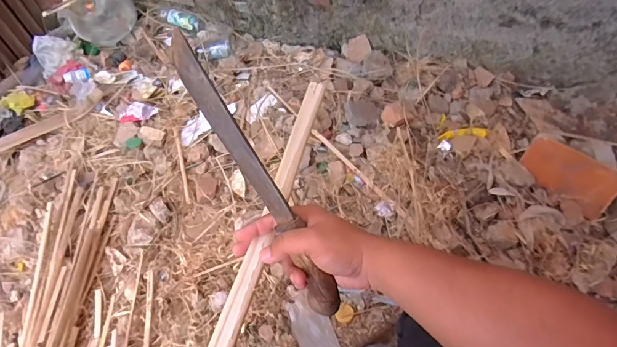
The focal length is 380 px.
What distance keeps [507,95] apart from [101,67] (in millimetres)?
1278

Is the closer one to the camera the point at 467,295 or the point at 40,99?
the point at 467,295

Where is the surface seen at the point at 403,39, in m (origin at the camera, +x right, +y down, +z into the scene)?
(0.290, -0.413, 1.153)

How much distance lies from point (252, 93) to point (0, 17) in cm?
85.3

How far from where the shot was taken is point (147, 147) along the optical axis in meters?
1.042

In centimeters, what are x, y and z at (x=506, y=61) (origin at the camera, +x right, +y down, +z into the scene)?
(59.3, -33.7, 112.5)

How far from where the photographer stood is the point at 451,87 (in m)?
1.092

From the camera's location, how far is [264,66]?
1.218 m

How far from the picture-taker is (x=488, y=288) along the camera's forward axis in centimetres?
32.2

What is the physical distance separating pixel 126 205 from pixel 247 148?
2.298 feet

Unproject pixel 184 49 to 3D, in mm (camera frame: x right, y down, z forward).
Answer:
(-118, -118, 357)

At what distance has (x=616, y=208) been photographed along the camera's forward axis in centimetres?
81.9

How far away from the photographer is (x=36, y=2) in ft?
4.201

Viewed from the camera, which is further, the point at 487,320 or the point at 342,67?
the point at 342,67

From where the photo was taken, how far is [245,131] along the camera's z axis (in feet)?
3.478

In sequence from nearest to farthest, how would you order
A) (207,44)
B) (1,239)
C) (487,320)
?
(487,320) < (1,239) < (207,44)

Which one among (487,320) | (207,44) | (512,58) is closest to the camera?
(487,320)

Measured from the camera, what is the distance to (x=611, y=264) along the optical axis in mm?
777

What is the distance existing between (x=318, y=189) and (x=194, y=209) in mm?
309

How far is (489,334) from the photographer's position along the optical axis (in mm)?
312

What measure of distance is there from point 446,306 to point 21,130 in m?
1.271

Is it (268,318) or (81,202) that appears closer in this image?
(268,318)

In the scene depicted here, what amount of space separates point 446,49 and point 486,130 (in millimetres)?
314
